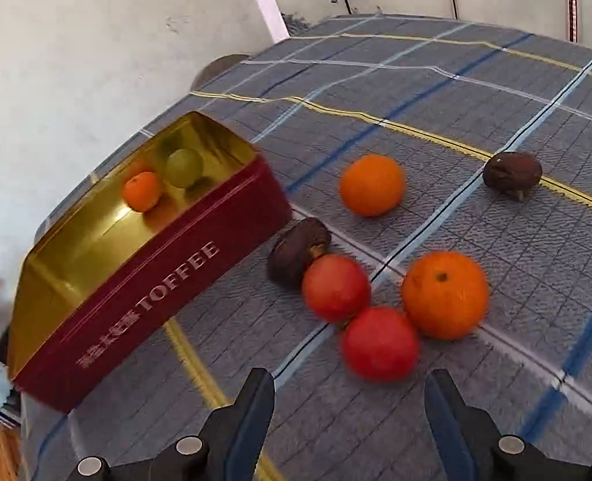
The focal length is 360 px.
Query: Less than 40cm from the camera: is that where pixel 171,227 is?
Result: yes
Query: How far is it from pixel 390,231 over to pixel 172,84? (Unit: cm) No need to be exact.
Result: 170
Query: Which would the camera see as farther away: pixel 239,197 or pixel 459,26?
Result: pixel 459,26
